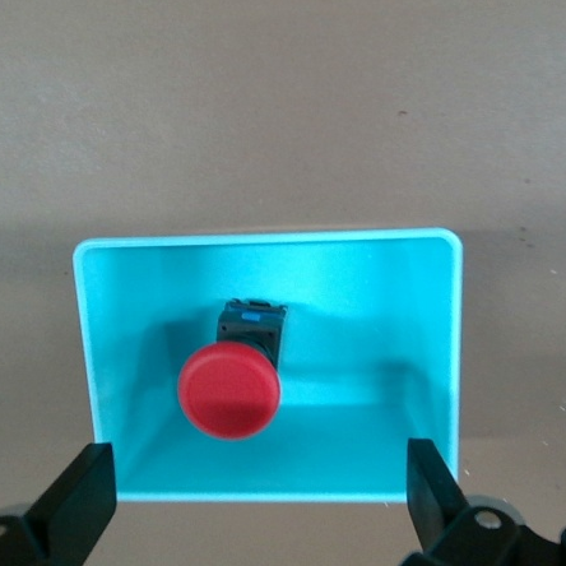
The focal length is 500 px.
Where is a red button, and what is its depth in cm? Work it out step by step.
Pixel: (230, 381)
Edge pixels: (179, 390), (279, 390)
Span in the image = 279 - 179 = 100 px
Real span: about 3.8 cm
Depth = focal length * real span / span in the image = 500 * 3.8 / 100 = 19.0 cm
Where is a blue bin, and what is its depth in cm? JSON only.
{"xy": [371, 339], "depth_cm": 25.6}
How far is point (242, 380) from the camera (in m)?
0.184
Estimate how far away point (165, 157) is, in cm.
24.6
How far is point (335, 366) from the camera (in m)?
0.259
